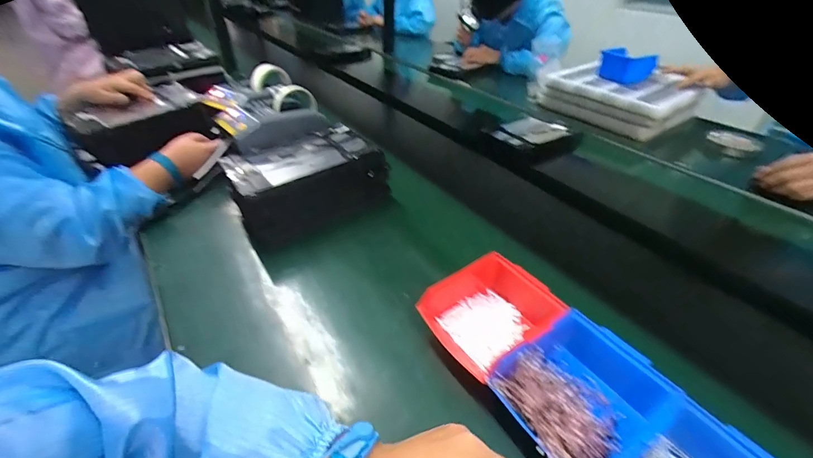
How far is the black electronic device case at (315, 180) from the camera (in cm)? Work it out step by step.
Endpoints: (237, 206), (383, 152)
True span ≈ 28.3 cm
Span in pixels = √((383 - 237)² + (206 - 152)²) = 156 px
Focal length ≈ 350 px
Distance from the camera = focal length × true span / span in pixels = 350 × 28.3 / 156 = 63.5 cm
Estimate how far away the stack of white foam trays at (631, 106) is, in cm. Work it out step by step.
Endpoints: (543, 76), (693, 117)
True span ≈ 46.7 cm
Span in pixels = √((693 - 543)² + (117 - 76)²) = 156 px
Distance from the camera = focal length × true span / span in pixels = 350 × 46.7 / 156 = 104.8 cm
